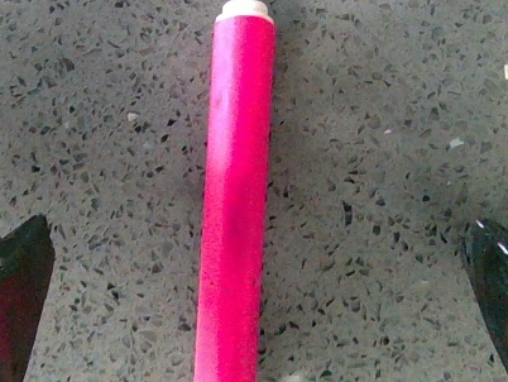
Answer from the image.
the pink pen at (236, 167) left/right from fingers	Left: 1 mm
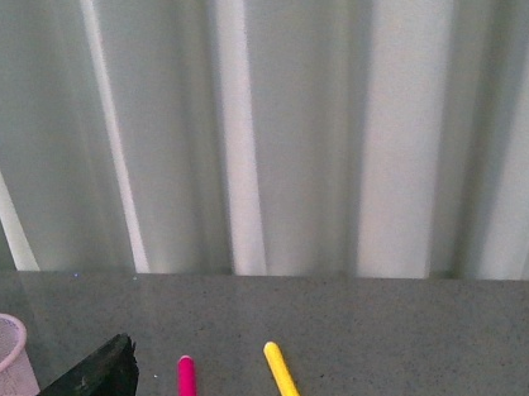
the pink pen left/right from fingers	Left: 110 mm
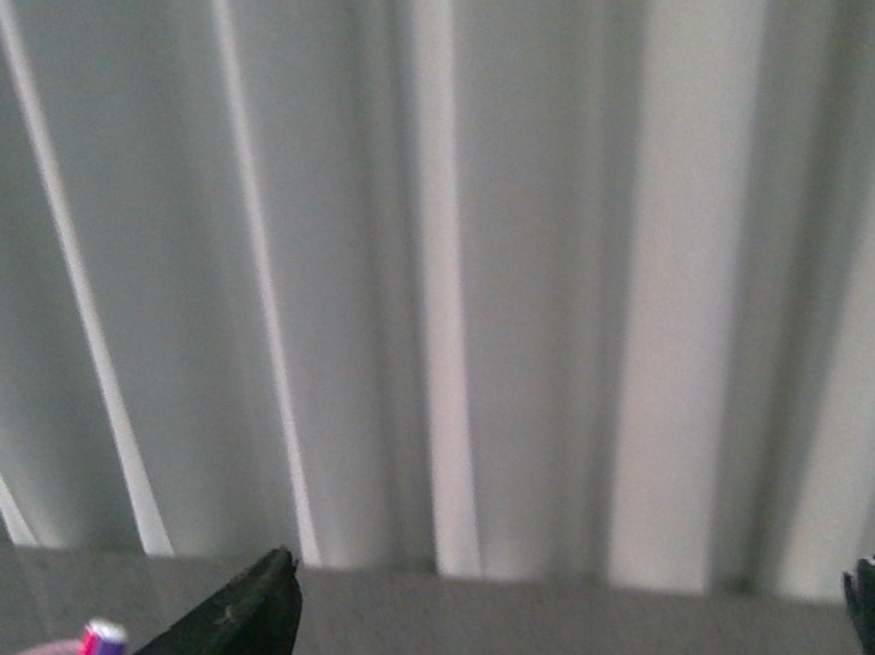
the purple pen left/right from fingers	Left: 237 mm
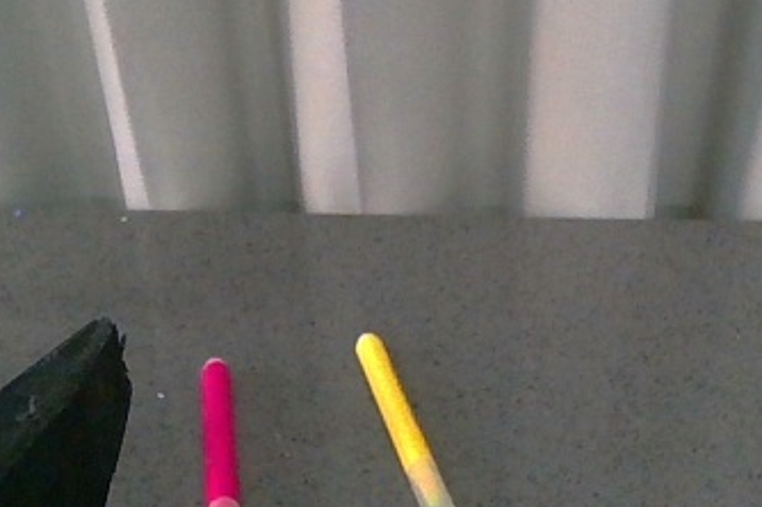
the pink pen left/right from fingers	Left: 108 mm
